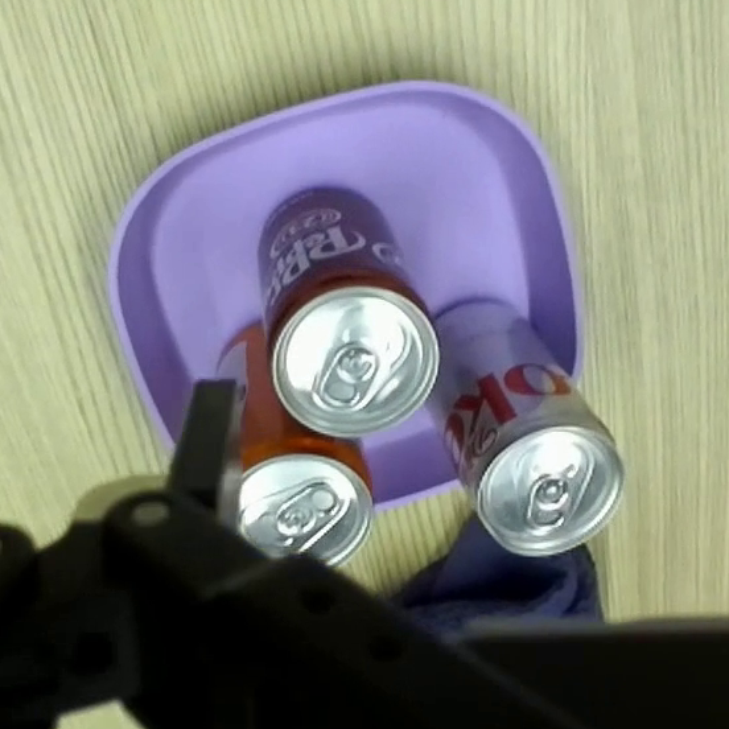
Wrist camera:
[request] Before I do anything, I need to know how wide the silver Coke can at x=528, y=443 is. [millimeters]
[reply] 50 mm
[request] How about the Dr Pepper lid at x=353, y=337, does it exceed 100 mm across? Answer yes or no.
[reply] no
[request] Give me the direct distance from the silver Coke can at x=528, y=443 to the Dr Pepper lid at x=353, y=337. [millimeters]
[reply] 78 mm
[request] How long is the silver Coke can at x=528, y=443 at its longest point (millimeters)?
[reply] 109 mm
[request] Given the purple tray and the Dr Pepper lid at x=353, y=337, return the one closer to the camera.
[reply] the Dr Pepper lid
